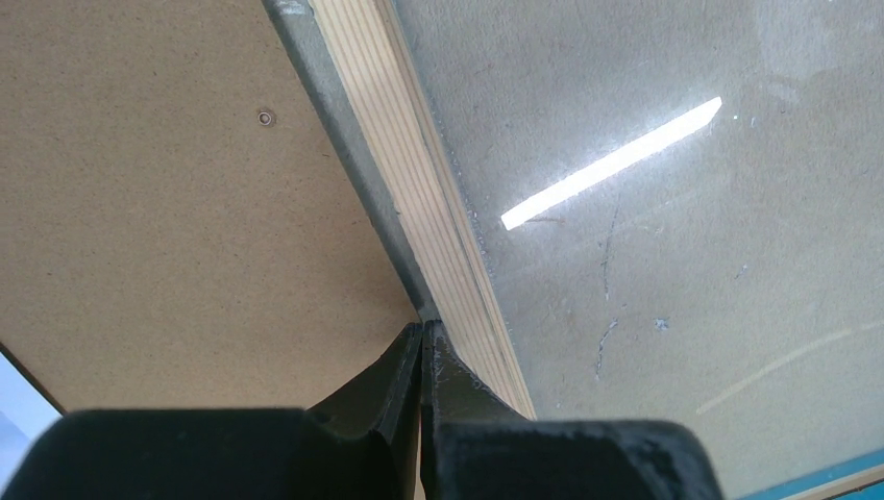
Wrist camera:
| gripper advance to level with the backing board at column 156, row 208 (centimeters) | 1.8 |
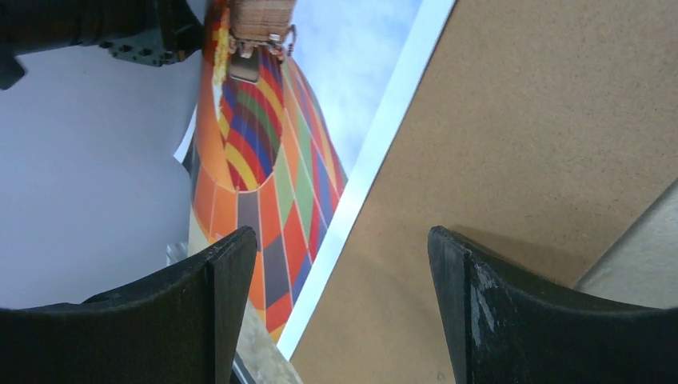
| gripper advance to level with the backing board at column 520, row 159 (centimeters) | 0.7 |
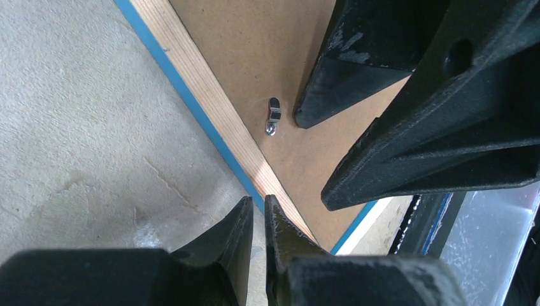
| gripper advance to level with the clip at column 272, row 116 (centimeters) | 4.4 |
